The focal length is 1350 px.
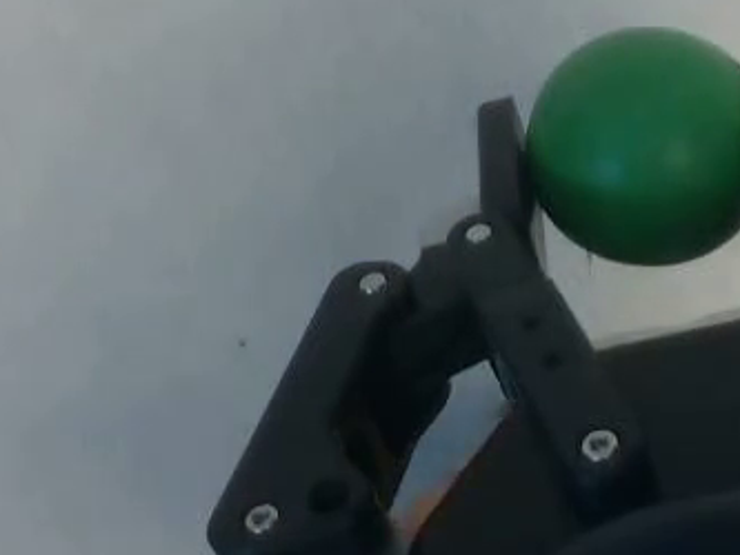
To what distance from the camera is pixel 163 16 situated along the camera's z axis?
36.3 centimetres

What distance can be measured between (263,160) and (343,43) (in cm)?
4.5

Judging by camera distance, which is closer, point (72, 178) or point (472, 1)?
point (472, 1)

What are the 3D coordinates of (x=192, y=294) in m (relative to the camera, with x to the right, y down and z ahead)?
(-0.054, 0.005, 0.420)

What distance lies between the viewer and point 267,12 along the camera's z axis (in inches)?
14.10

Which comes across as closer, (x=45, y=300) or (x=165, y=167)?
(x=165, y=167)

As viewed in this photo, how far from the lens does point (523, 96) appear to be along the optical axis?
36.3 centimetres

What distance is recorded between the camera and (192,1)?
359 millimetres

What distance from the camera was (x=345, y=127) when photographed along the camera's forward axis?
1.234ft

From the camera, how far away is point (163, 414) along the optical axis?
453 millimetres

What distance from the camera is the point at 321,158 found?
1.259 ft

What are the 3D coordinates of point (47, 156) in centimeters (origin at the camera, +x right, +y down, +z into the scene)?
(-9.1, -3.4, 39.5)

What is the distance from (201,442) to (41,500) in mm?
68

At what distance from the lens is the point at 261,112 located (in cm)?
37.7

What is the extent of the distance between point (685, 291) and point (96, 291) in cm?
17.9

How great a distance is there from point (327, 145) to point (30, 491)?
0.607 ft

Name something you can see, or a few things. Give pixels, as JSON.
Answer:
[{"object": "green ball", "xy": [647, 145]}]

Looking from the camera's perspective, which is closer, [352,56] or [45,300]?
[352,56]
